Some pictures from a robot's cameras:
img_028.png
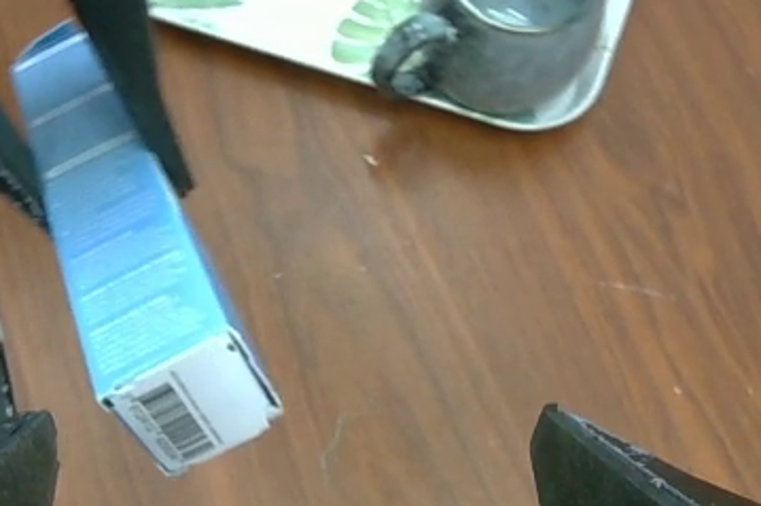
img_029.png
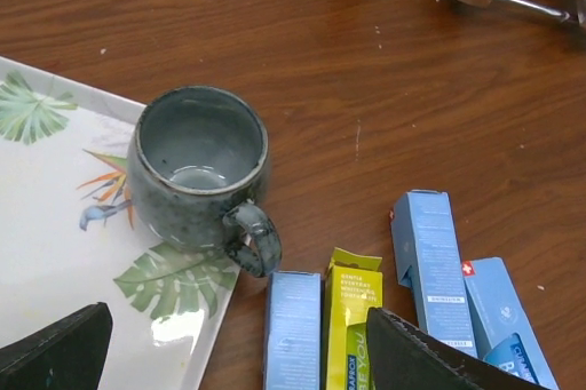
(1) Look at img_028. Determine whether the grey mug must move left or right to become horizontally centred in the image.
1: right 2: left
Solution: 2: left
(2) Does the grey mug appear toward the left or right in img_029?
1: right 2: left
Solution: 2: left
